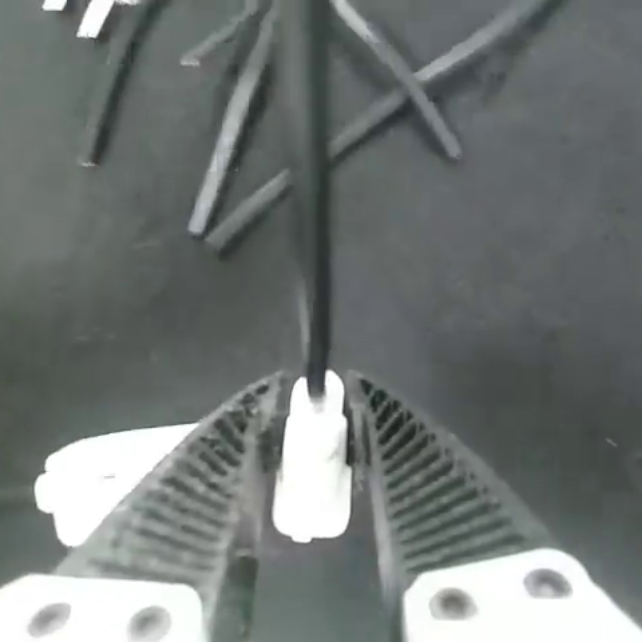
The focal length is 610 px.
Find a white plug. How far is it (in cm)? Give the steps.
Location: (310, 462)
Endpoints: (283, 455), (346, 458)
Size in the image = √((346 - 283)² + (458 - 455)²) = 63 px
Actual size ≈ 1.3 cm
Distance = focal length × actual size / size in the image = 610 × 1.3 / 63 = 12.6 cm
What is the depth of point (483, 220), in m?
0.185
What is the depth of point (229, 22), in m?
0.185
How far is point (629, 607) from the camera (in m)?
0.188
